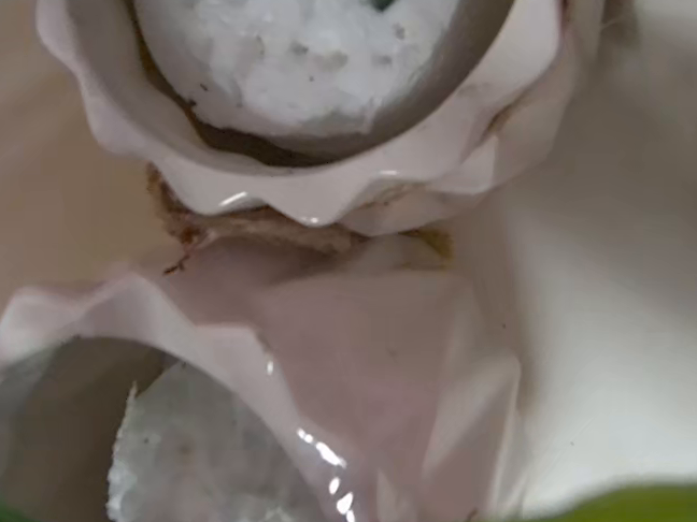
depth at the spot at (325, 126) - 4.4 inches
farther object (the spot at (510, 314) | the spot at (311, 190)) - The spot at (510, 314)
point-to-point distance the spot at (488, 173)–the spot at (510, 314) - 2.9 inches
the spot at (612, 295) vs the spot at (409, 187) farther - The spot at (612, 295)
the spot at (488, 173) z distance from camera - 4.2 inches
